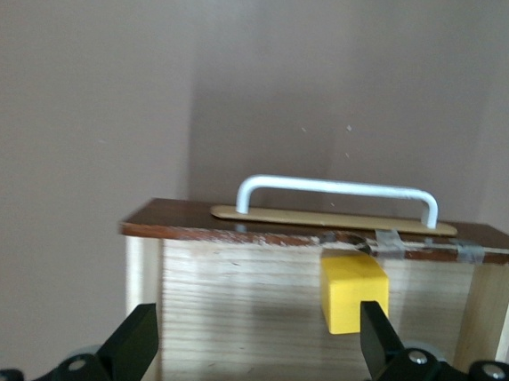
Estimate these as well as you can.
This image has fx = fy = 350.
which direction should the robot hand go, and how much, to face the handle @ x=256, y=181 straight on
[cm] -> 0.8 to the left, 4.8 up
Give the along-axis distance from the fingertip plane to the yellow block @ x=353, y=279. [cm] Leave out the unit. -> 11.1
Does the TCP fall short of the handle @ x=256, y=181 after 20 cm along its heading? Answer yes or no. -> No.
left/right distance from the fingertips to the yellow block @ x=353, y=279
[cm] -> 7.0 to the right
